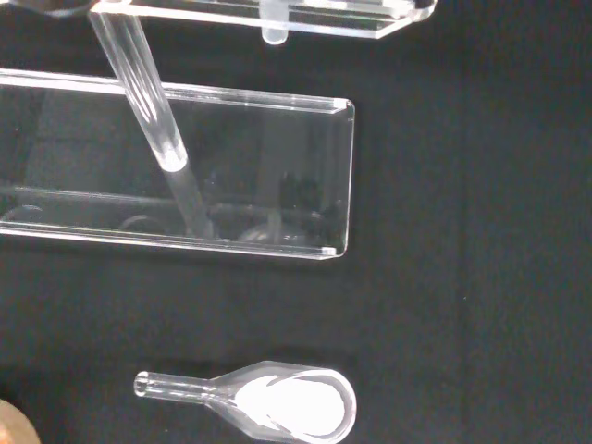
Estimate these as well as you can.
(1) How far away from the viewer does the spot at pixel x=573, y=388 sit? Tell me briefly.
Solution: Its depth is about 29.0 cm.
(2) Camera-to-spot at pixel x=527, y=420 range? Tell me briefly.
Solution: Roughly 28.5 cm from the viewpoint.
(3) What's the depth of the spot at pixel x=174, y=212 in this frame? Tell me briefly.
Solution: Depth: 31.0 cm.
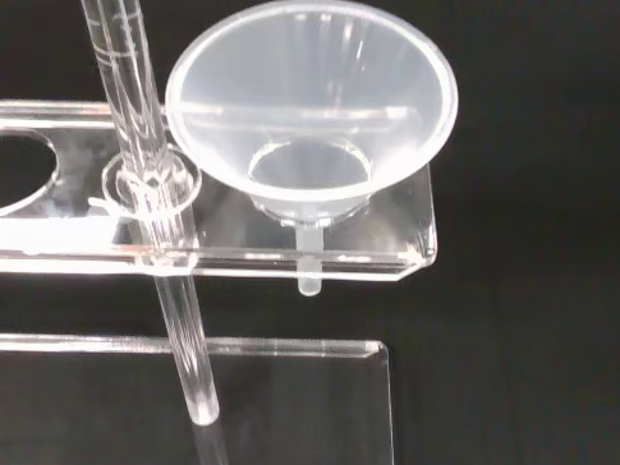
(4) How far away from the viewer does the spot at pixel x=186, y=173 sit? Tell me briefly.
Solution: Its depth is about 27.4 cm.
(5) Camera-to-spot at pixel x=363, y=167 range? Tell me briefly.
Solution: Roughly 27.4 cm from the viewpoint.
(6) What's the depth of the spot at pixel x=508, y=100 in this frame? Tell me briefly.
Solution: Depth: 58.8 cm.
